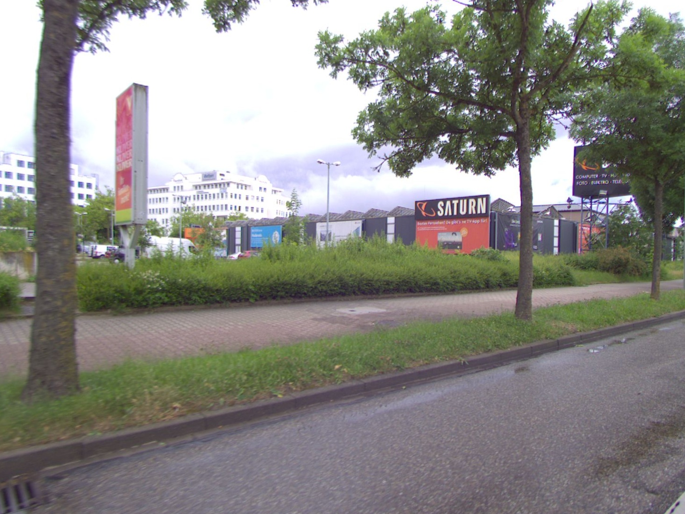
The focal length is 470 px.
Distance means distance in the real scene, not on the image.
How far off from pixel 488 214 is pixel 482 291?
20845mm

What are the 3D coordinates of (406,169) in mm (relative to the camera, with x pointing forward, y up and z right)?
(13099, 2355, 1793)

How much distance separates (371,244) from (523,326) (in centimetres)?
1005

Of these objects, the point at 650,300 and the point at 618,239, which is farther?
the point at 618,239

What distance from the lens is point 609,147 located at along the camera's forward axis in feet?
50.2

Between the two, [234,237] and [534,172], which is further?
[234,237]

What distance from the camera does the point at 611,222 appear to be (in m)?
34.4

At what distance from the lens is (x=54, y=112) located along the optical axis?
163 inches

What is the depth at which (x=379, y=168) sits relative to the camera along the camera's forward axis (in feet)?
39.4

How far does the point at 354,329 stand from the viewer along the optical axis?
337 inches

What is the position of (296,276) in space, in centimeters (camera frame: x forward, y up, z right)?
(1288, -52, -128)

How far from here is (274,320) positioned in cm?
968

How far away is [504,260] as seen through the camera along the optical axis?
20.2m

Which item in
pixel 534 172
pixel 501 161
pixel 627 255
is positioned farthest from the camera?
pixel 627 255

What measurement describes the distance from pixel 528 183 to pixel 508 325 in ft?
9.47

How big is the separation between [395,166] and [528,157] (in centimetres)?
412

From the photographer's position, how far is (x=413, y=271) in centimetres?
1601

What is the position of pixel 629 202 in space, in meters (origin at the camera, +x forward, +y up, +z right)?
(34.85, 3.95, 21.57)

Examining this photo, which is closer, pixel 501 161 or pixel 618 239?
pixel 501 161

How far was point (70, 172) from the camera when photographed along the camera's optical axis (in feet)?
14.0

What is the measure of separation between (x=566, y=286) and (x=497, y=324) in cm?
1429

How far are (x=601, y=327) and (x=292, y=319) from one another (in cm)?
670

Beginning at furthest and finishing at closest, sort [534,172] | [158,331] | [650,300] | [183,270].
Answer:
[650,300] > [183,270] > [534,172] > [158,331]
